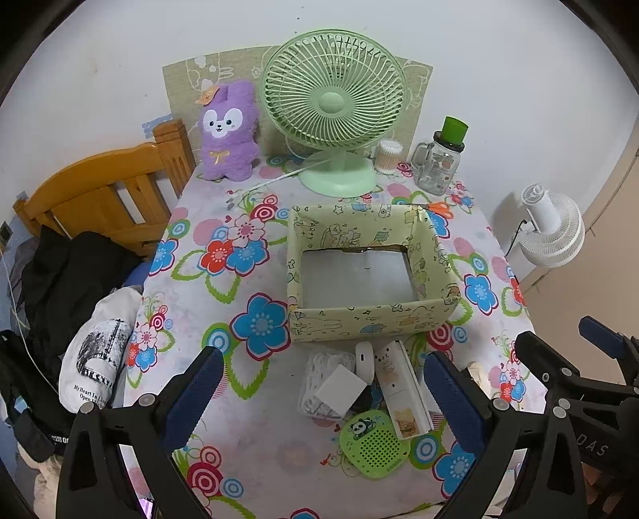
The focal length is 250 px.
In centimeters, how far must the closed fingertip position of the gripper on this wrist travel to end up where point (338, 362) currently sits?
16.6

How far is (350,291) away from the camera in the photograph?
0.355 metres

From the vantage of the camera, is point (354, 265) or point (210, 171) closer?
point (354, 265)

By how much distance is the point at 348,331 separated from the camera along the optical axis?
282 millimetres

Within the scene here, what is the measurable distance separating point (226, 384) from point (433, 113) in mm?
701

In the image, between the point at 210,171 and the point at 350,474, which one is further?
the point at 210,171

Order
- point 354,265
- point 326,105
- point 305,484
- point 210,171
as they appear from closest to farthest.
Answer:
point 305,484 < point 326,105 < point 354,265 < point 210,171

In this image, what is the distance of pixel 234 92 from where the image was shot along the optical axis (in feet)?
1.218

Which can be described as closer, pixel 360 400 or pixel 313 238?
pixel 360 400

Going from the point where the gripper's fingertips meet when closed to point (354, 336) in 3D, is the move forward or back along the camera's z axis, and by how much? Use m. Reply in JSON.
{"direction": "forward", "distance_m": 0.170}

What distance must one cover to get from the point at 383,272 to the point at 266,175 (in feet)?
1.116

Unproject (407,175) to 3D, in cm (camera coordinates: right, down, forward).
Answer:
(21.2, -25.6, 54.5)

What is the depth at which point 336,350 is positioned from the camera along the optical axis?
30.8cm

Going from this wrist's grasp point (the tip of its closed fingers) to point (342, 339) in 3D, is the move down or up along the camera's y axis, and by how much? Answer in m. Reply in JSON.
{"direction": "down", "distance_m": 0.043}

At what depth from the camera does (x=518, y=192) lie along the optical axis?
654 millimetres

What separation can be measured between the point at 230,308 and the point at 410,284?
27.6cm

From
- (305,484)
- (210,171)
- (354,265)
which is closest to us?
(305,484)

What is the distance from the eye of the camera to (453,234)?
0.447 metres

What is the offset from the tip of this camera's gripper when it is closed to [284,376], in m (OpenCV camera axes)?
(-0.048, 0.090, 0.161)

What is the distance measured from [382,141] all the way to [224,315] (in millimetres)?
496

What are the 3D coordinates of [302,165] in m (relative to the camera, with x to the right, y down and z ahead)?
(-0.044, -0.256, 0.512)

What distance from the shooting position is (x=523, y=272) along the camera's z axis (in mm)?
1132

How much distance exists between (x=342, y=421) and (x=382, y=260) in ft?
0.815

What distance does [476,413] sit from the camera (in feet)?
0.200

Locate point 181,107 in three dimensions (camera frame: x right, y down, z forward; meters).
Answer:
(-0.326, -0.397, 0.394)

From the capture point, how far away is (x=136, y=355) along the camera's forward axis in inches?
11.00

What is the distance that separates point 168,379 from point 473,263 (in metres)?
0.550
